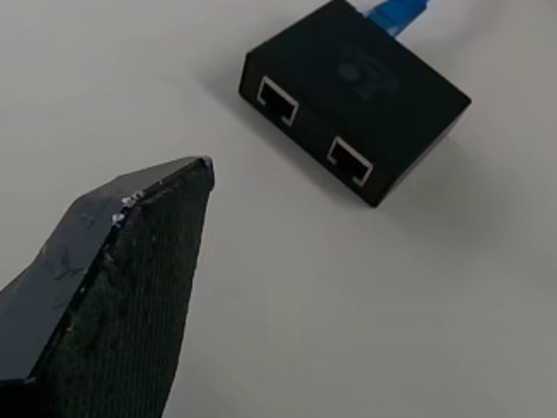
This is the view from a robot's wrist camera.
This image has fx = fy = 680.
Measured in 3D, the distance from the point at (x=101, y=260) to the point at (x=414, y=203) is 12.1 cm.
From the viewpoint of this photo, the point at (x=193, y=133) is 17.2 cm away.
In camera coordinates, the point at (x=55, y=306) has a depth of 6.6 cm.
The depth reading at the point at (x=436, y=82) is 18.1 cm.
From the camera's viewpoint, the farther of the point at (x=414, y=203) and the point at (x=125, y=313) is the point at (x=414, y=203).
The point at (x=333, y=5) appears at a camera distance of 18.7 cm.
